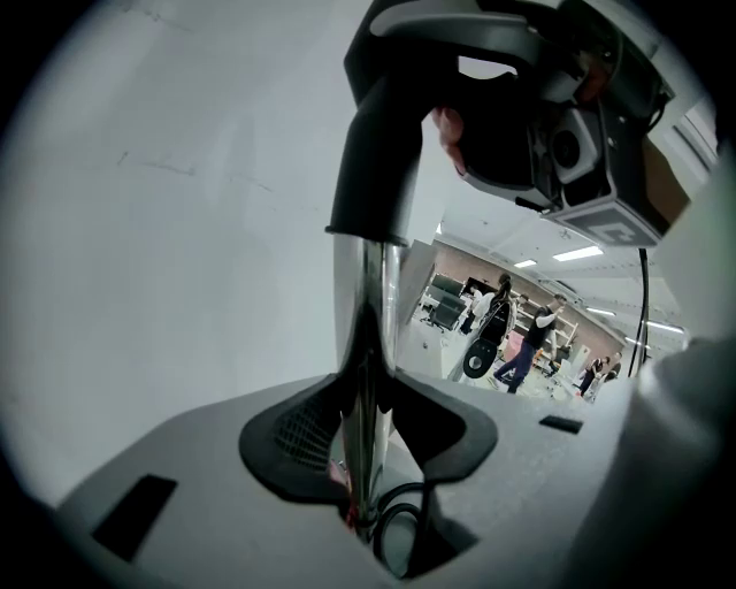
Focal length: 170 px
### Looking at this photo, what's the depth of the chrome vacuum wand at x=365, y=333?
0.086 metres

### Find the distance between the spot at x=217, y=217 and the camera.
0.170 metres

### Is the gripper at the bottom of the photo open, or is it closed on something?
The gripper is closed on an object.

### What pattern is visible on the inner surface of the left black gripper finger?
A grid-like mesh pattern

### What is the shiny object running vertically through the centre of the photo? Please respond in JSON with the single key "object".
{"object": "metal tube"}

